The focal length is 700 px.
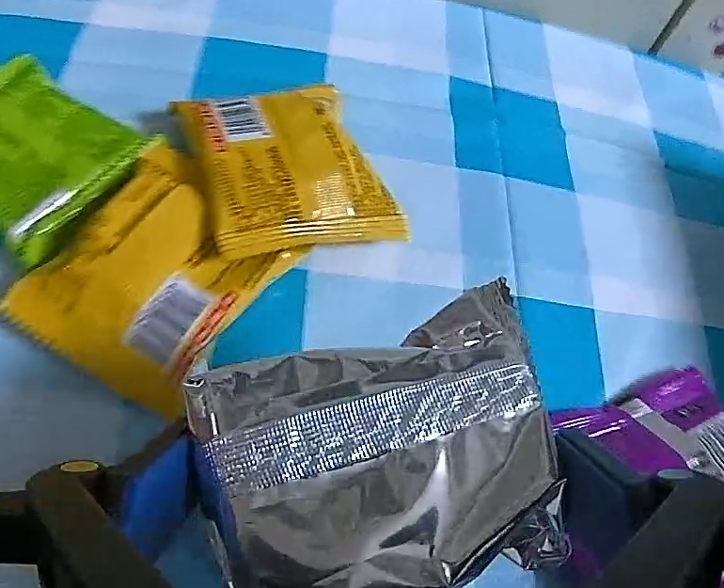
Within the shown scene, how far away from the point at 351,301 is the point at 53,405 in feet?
0.339

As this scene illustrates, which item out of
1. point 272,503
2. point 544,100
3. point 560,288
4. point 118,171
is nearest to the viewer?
point 272,503

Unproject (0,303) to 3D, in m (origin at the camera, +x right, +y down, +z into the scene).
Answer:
(-0.109, 0.003, 0.191)

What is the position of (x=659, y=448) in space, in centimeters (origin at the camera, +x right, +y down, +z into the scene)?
(9.4, 4.9, 20.5)

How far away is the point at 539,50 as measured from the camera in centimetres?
32.9

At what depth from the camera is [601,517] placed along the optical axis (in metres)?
0.113

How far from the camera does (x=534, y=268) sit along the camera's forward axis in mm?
261

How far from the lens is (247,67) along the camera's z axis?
27.9 centimetres

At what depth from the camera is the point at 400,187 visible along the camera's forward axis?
264 mm

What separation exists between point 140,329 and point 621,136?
0.779 feet

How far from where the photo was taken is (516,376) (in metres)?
0.132

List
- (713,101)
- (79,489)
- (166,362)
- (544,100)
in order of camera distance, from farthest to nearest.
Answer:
(713,101)
(544,100)
(166,362)
(79,489)

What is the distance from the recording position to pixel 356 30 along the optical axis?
0.996 ft

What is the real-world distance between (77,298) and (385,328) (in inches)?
3.95

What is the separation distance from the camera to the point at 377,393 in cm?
12.8

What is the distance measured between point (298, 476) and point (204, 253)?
10.9cm

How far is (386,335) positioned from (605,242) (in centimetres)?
10.8

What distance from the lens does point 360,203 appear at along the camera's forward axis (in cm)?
23.2

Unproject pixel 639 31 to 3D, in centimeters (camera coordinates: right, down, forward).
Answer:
(15.3, -14.4, 34.6)

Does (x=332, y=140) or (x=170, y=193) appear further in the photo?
(x=332, y=140)

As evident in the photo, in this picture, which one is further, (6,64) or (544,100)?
(544,100)

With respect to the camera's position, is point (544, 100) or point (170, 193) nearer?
point (170, 193)

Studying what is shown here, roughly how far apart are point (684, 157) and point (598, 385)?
14.8cm
